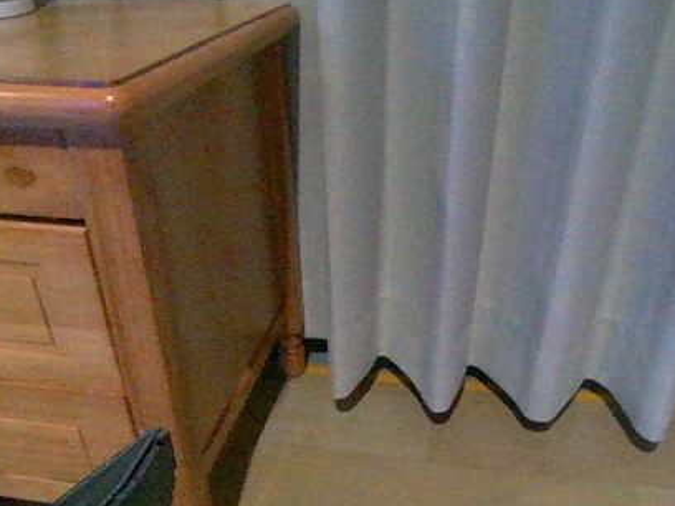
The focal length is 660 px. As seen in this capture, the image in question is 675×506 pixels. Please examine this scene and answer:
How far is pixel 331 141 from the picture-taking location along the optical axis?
73.3 cm

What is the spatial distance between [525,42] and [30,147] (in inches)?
19.52

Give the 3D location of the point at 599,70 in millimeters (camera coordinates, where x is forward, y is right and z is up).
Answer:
(644, 258, 180)

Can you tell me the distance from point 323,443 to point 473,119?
0.456m

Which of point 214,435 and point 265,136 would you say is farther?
point 265,136

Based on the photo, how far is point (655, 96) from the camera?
680mm

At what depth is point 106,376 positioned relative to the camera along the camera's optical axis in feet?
1.715

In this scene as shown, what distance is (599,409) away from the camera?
892 millimetres

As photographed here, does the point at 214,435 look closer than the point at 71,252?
No

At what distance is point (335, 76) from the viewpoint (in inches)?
27.41

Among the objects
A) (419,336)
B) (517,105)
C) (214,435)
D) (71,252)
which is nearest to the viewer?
(71,252)

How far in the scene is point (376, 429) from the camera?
882 millimetres

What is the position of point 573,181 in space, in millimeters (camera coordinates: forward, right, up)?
(701, 254, 77)

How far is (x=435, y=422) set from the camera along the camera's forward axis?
887mm

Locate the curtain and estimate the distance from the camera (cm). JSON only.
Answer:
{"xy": [550, 149], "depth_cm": 73.4}

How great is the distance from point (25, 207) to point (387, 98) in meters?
0.412

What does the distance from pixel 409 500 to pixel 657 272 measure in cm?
40.0

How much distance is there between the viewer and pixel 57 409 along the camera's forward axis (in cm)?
55.3
